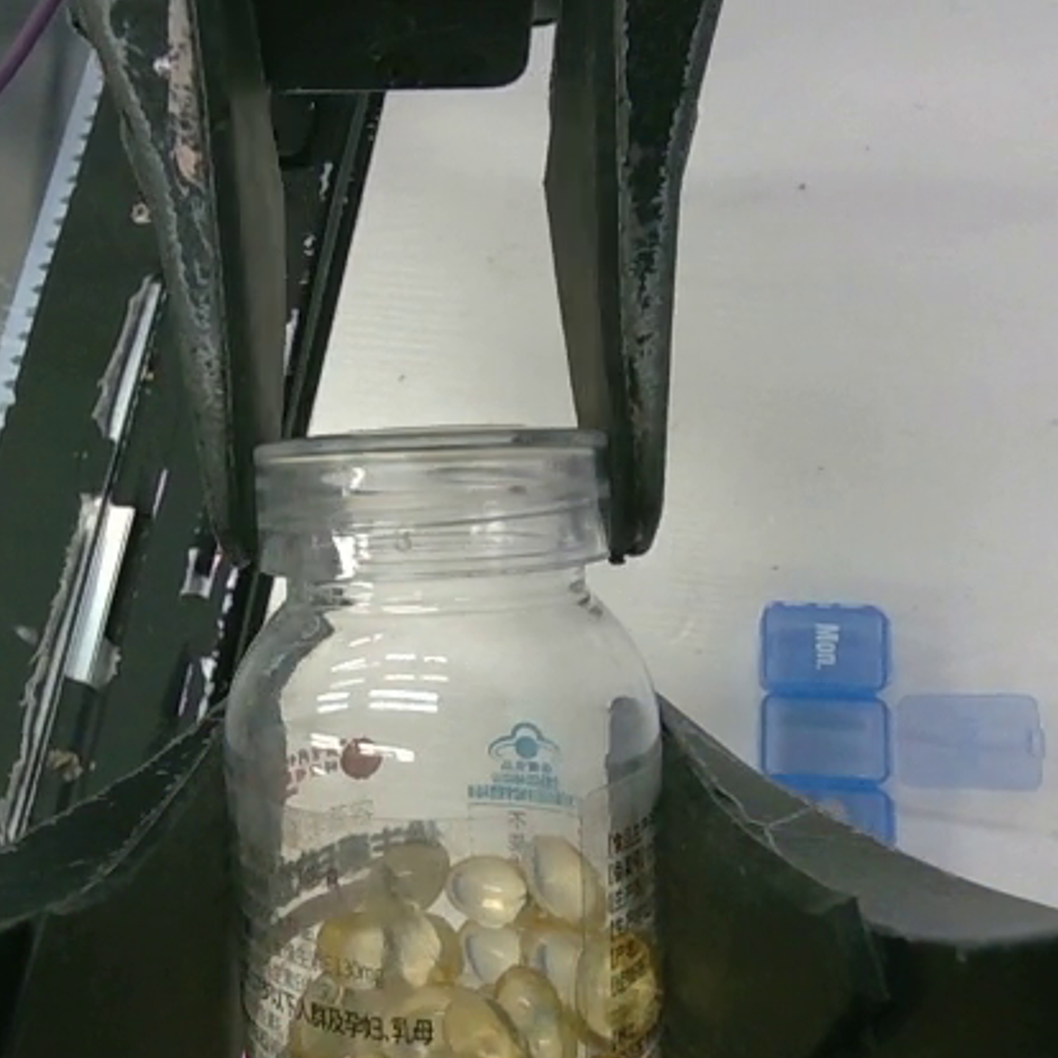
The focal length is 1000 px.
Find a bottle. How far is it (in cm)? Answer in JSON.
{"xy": [445, 711], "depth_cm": 9.4}
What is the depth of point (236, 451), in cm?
10.7
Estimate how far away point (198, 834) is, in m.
0.10
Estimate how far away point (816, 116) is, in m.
0.39
